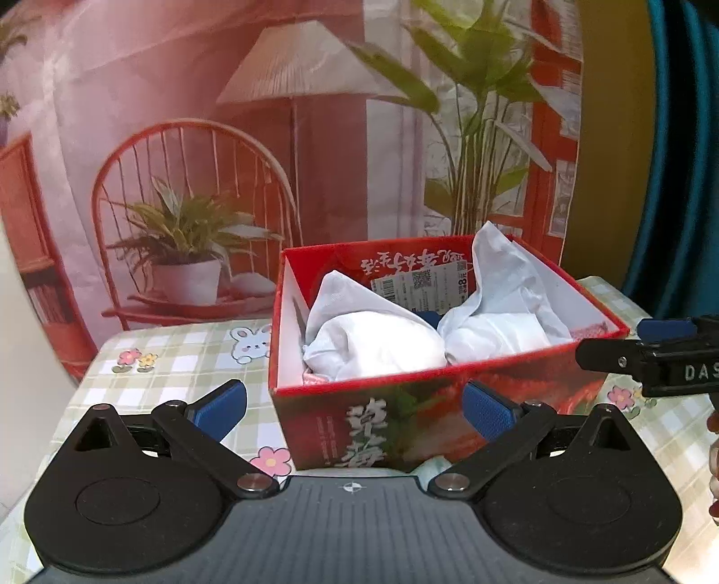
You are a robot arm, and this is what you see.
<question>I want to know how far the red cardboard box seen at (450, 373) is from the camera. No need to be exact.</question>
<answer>The depth is 0.20 m.</answer>
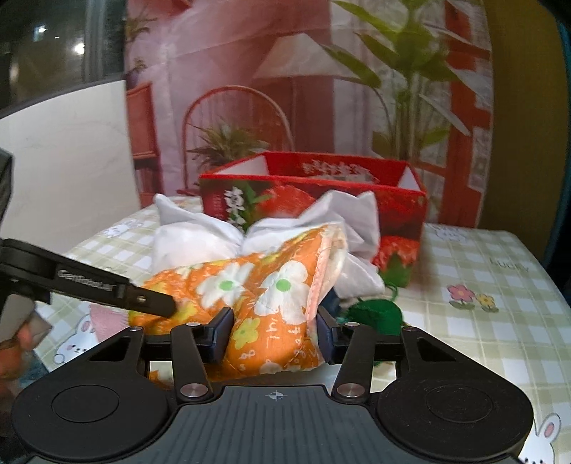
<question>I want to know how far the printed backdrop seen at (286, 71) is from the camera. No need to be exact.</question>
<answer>The depth is 0.59 m.</answer>
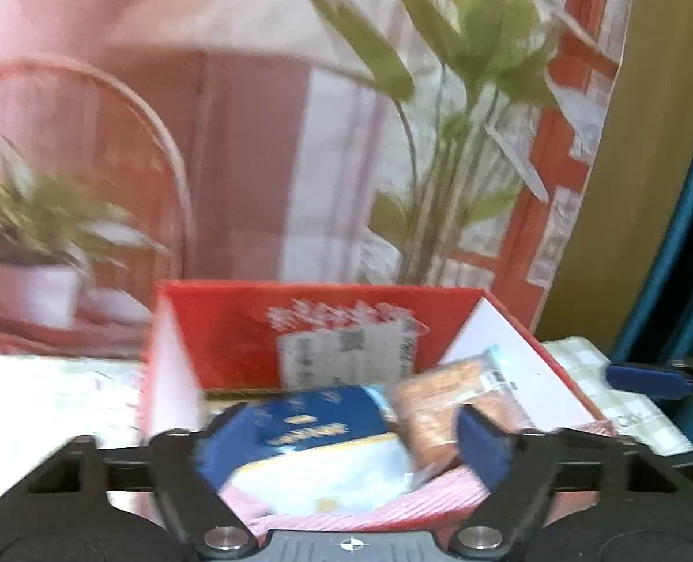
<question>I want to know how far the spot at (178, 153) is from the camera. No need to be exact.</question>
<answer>The depth is 0.42 m.</answer>
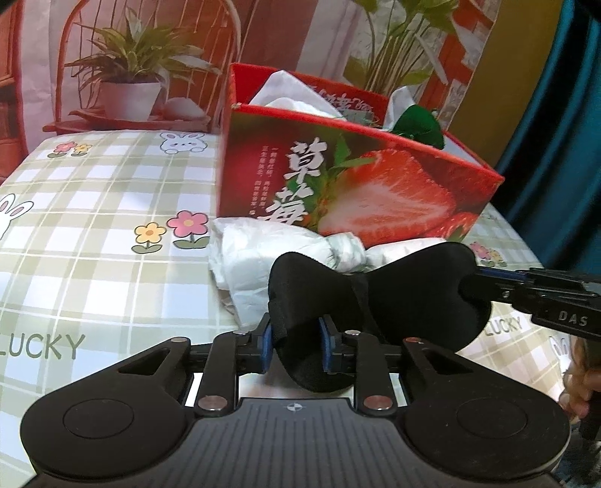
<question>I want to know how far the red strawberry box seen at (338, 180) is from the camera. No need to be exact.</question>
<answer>The depth is 0.21 m.</answer>
